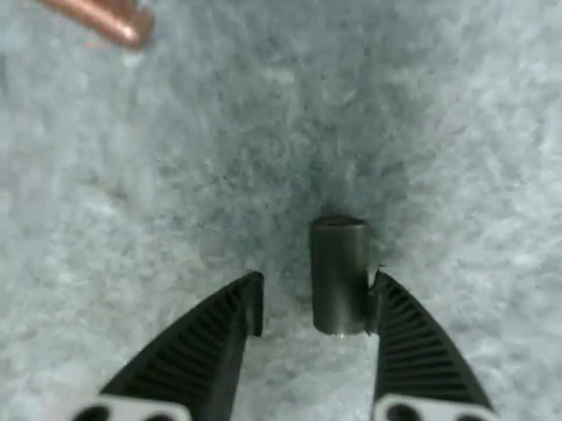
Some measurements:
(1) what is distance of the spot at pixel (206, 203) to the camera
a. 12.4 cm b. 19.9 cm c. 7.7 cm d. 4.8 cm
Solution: a
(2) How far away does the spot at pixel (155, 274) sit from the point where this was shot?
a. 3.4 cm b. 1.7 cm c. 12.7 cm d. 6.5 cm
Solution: c
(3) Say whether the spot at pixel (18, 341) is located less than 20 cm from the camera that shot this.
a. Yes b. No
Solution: a
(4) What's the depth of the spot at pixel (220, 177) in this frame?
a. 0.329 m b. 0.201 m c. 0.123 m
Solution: c
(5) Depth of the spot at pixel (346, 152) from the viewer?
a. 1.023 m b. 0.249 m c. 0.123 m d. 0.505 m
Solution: c
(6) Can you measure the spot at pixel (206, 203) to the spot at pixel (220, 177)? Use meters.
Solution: 0.009 m
